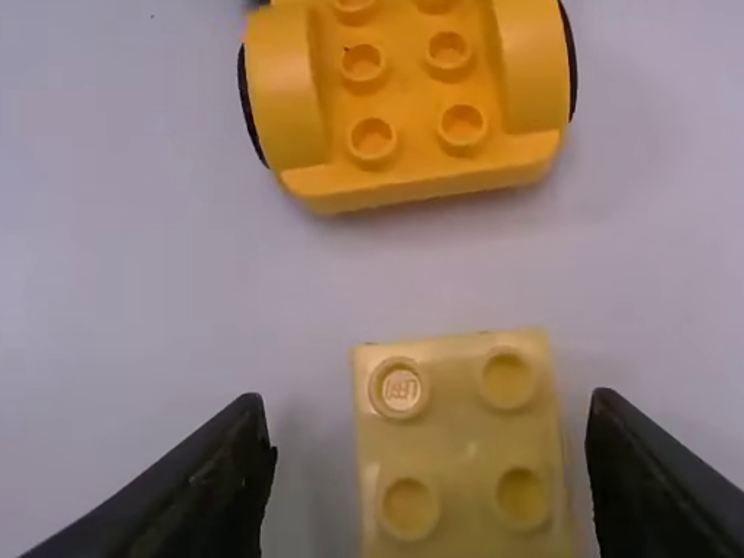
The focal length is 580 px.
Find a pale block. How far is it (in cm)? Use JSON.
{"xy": [456, 419], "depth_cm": 9.0}
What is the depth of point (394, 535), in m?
0.09
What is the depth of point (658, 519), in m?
0.07
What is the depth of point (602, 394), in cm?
8.9
